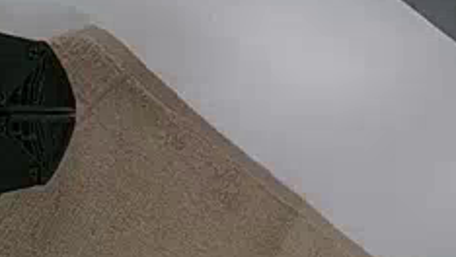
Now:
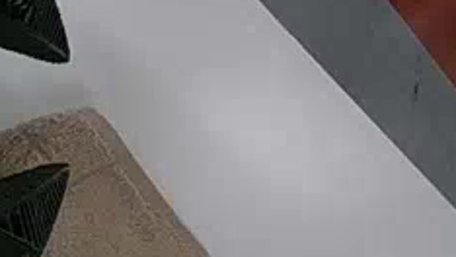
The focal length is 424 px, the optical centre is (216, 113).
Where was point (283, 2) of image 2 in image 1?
out of view
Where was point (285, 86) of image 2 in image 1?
out of view
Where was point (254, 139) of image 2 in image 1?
[269, 30]
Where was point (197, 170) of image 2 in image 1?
[216, 71]
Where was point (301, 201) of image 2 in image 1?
[329, 86]
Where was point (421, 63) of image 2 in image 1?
out of view
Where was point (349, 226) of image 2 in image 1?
[384, 103]
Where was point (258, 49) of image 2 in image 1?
out of view
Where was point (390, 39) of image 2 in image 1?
out of view
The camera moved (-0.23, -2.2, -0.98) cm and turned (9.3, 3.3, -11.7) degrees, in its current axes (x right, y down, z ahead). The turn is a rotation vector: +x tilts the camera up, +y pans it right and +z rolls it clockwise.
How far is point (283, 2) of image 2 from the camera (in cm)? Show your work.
In image 1: out of view, so can't triangulate
Depth by eye ~ 163.4 cm
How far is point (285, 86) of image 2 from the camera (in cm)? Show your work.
In image 1: out of view, so can't triangulate
Depth by eye ~ 34.6 cm
